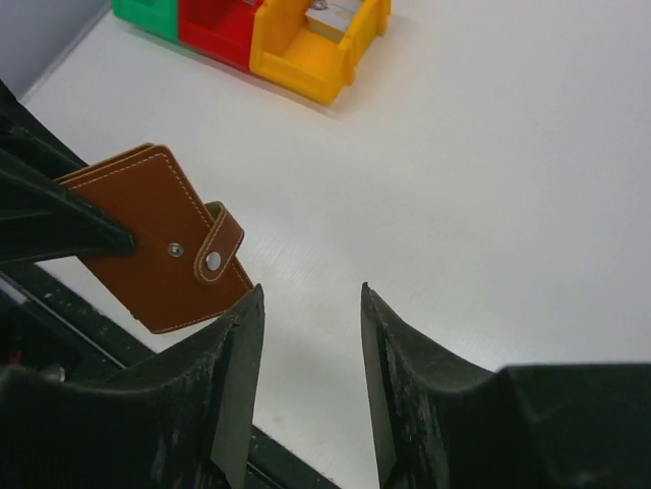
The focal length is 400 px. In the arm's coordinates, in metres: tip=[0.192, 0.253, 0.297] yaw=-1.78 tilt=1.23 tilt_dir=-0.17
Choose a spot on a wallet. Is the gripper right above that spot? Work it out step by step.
Wallet: at (184, 275)
Where the gripper would land: (359, 359)
Offset right in the picture ≈ -0.080 m
Offset up in the picture ≈ 0.029 m
Picture right, in the arm's axes = (cos(yaw), sin(yaw)) = (cos(-1.78), sin(-1.78)) = (-0.208, -0.978)
Picture up, in the arm's axes = (-sin(yaw), cos(yaw)) = (0.978, -0.208)
Move = offset right · picture right + offset up · picture up = -0.080 · (-0.208, -0.978) + 0.029 · (0.978, -0.208) = (0.045, 0.072) m
Target = tip + move = (0.192, 0.253) + (0.045, 0.072) = (0.237, 0.325) m
Distance to move = √(0.045² + 0.072²) = 0.085 m
Lined up (within 0.02 m)? 0.085 ≥ 0.02, so no
